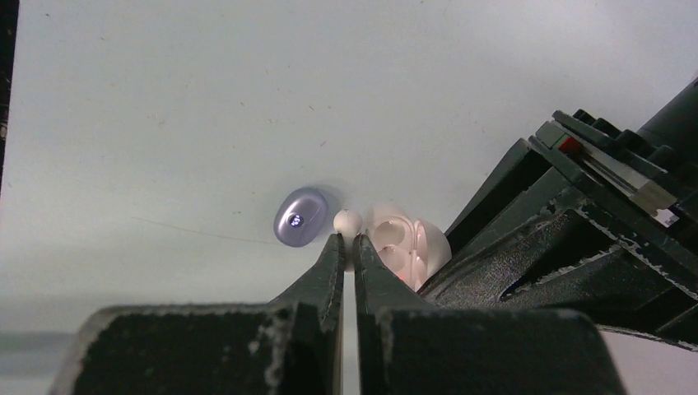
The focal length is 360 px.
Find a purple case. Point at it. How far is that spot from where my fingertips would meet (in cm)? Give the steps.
Where the fingertips would meet: pixel (350, 239), depth ≈ 14.9 cm
Purple case: pixel (301, 216), depth ≈ 35.3 cm
Forward = object depth - fingertip depth = 35.3 - 14.9 = 20.4 cm
Right of the fingertips ≈ -5.0 cm
Down from the fingertips ≈ 0.0 cm
Distance = sqrt(forward^2 + right^2 + down^2) = sqrt(20.4^2 + (-5.0)^2 + 0.0^2) = 21.0 cm
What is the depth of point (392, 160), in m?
0.387
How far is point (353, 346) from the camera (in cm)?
6.8
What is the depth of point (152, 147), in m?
0.308
